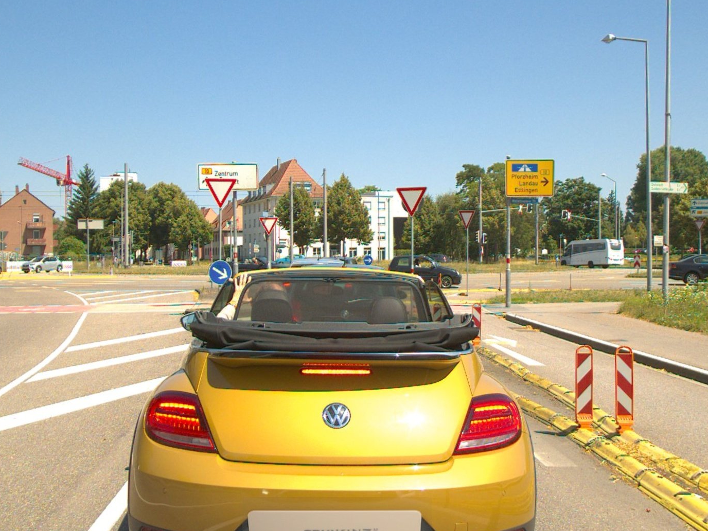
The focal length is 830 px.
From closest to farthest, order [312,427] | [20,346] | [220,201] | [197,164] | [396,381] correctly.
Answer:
[312,427], [396,381], [20,346], [220,201], [197,164]

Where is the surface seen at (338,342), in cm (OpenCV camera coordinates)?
(-7, 33, 371)

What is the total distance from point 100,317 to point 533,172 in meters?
13.5

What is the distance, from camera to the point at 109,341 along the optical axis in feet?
50.7

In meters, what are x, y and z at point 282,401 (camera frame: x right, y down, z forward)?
(-0.29, 0.52, 3.34)

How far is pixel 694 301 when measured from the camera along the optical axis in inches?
776

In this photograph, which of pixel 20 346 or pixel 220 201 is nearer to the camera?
pixel 20 346

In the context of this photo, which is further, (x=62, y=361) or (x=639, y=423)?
(x=62, y=361)

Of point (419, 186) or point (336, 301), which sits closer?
point (336, 301)

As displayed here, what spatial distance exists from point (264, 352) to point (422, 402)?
27.8 inches

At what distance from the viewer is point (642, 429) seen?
765 centimetres

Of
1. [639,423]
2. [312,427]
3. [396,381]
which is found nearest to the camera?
[312,427]

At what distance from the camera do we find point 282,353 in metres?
3.58

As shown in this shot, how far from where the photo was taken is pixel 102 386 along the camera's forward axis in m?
9.93

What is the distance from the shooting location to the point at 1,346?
50.1 feet

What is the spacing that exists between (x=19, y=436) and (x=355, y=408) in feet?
16.2

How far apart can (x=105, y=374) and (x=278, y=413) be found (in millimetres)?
8312

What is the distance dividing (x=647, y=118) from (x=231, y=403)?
1285 inches

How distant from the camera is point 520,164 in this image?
25.8 meters

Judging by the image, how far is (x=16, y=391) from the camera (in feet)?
31.9

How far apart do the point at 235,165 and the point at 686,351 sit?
51.9ft

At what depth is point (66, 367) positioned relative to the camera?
11.9m

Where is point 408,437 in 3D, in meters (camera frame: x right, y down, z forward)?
(0.22, 0.64, 3.27)
